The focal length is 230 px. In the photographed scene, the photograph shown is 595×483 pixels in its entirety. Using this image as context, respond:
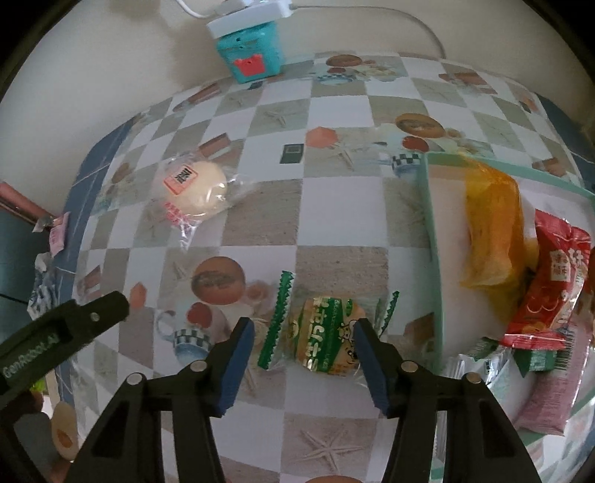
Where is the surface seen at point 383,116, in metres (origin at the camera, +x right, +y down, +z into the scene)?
(0.084, -0.149, 0.189)

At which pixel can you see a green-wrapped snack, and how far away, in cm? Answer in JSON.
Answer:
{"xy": [327, 334], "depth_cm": 12.1}

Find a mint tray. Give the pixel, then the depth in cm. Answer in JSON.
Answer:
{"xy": [433, 238], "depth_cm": 12.7}

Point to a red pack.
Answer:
[550, 294]

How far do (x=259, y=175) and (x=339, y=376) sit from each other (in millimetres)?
178

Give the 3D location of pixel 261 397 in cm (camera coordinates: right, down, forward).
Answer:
(-2.9, 9.9, 14.4)

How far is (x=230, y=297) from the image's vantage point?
0.170m

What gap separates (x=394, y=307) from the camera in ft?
0.462

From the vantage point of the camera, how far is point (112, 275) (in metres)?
0.210

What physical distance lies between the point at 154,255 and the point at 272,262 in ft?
0.436

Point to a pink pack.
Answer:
(547, 401)

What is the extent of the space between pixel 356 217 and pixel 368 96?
164 mm

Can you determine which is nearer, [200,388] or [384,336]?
[200,388]

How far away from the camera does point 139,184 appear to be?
0.798ft

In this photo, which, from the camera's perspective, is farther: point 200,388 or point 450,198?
point 450,198

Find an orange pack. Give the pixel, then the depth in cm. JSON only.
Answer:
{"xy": [491, 230], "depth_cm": 10.2}

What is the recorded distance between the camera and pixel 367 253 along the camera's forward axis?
0.158 metres

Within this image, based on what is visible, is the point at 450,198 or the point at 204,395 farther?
the point at 450,198

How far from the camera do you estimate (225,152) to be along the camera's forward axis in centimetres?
21.6

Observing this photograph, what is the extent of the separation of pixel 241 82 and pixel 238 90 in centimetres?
2.4

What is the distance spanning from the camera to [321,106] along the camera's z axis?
0.686 feet

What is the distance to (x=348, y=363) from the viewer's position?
0.116 metres
